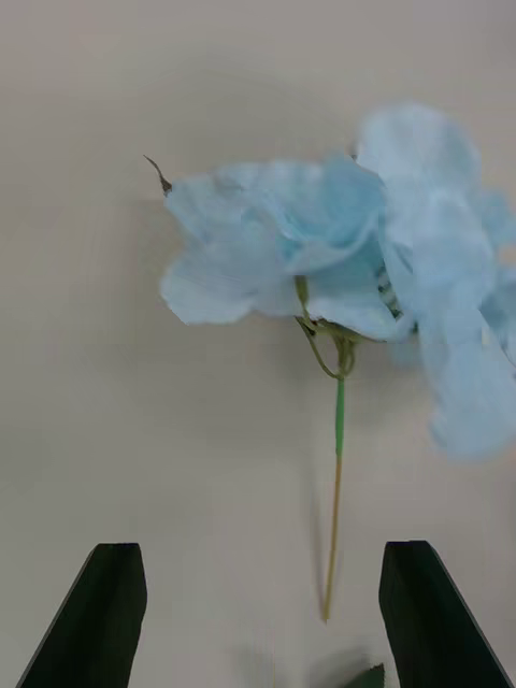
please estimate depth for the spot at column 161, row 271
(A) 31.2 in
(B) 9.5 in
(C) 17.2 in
(B) 9.5 in
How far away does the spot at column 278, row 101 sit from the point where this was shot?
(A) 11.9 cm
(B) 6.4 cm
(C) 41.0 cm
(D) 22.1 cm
(D) 22.1 cm
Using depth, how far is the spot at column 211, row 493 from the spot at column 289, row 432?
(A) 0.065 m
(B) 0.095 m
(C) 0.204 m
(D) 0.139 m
(A) 0.065 m
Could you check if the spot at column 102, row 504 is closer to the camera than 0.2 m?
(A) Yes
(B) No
(B) No
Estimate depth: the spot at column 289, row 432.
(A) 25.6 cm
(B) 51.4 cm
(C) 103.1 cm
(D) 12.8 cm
(A) 25.6 cm
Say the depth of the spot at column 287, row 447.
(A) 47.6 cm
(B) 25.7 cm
(B) 25.7 cm
